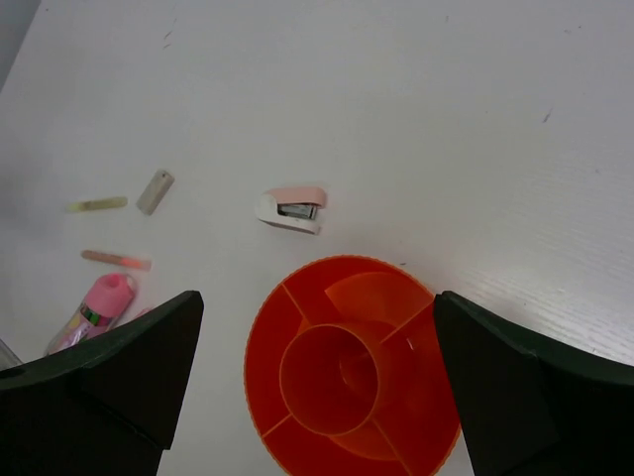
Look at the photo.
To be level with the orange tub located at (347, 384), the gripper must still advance 0.030m.
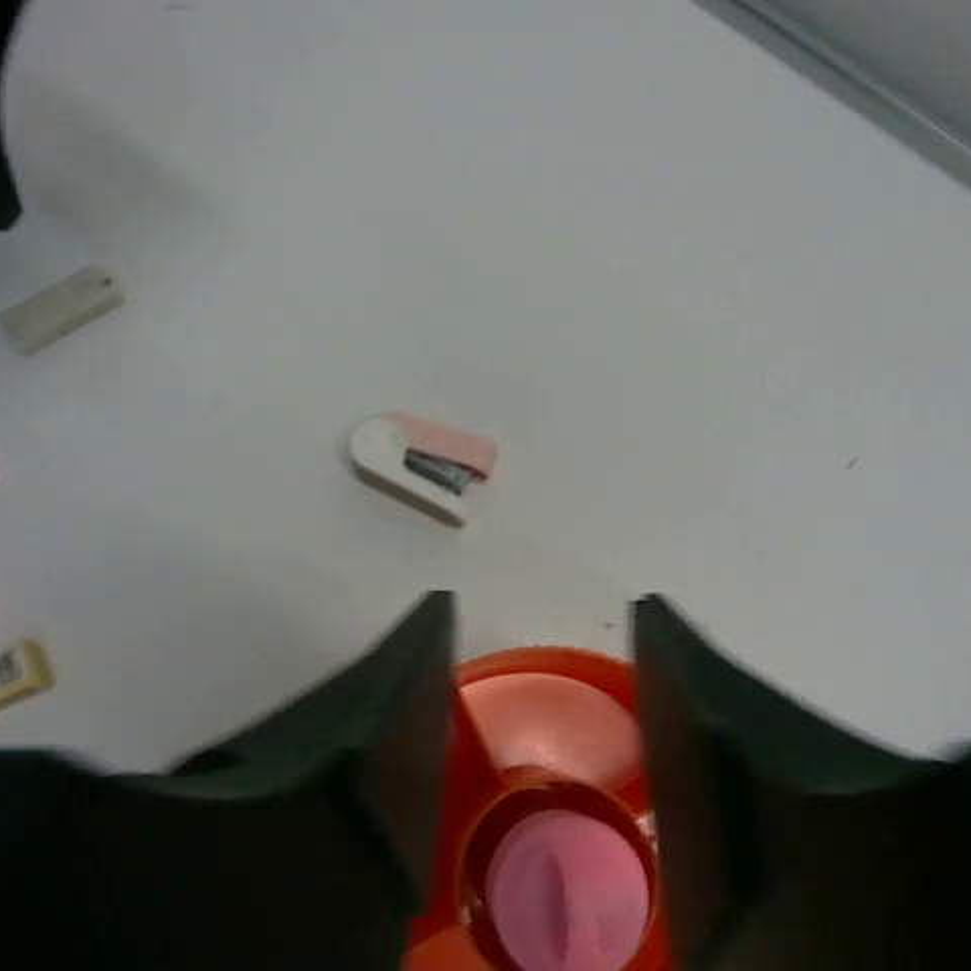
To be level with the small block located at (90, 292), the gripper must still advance 0.254m.
